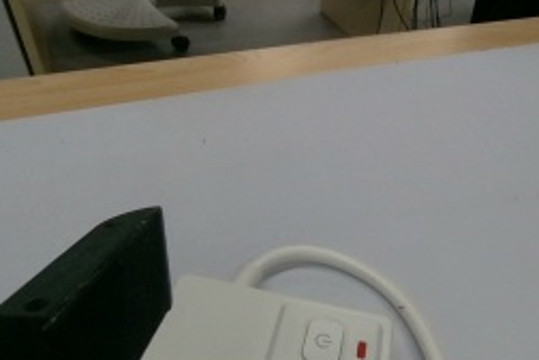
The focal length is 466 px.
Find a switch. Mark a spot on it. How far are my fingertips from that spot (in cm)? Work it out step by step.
Where the fingertips would meet: pixel (358, 230), depth ≈ 11.4 cm
Switch: pixel (326, 346), depth ≈ 16.3 cm
Ahead = object depth − fingertip depth = 16.3 − 11.4 = 4.9 cm
Right of the fingertips ≈ -0.7 cm
Down from the fingertips ≈ 4.4 cm
Total distance = √(ahead² + right² + down²) = √(4.9² + (-0.7)² + 4.4²) = 6.6 cm
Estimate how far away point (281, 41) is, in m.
1.899
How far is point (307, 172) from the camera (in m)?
0.277
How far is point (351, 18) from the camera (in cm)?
188.2
